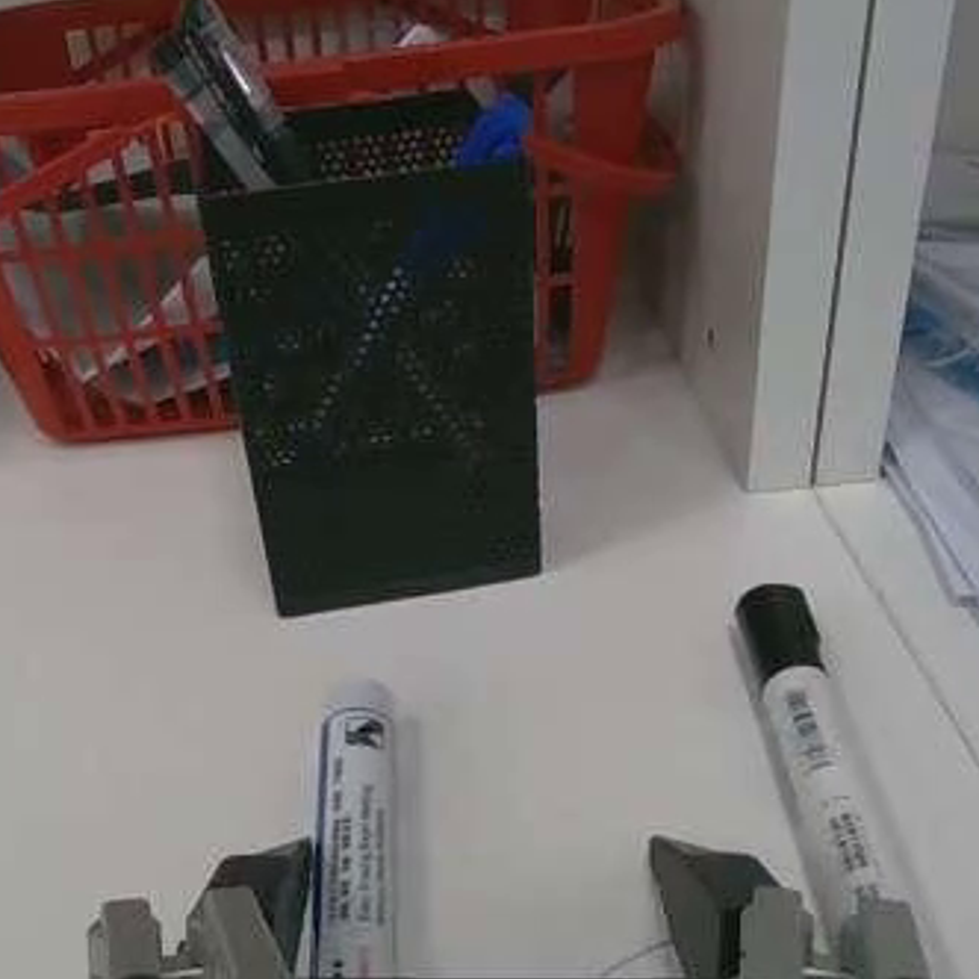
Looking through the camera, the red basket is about 32.1 cm away.
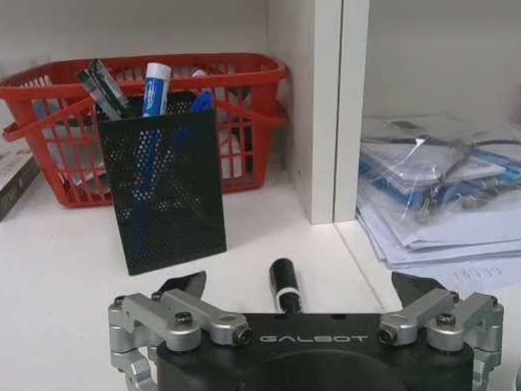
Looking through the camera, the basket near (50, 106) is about 30.6 cm away.
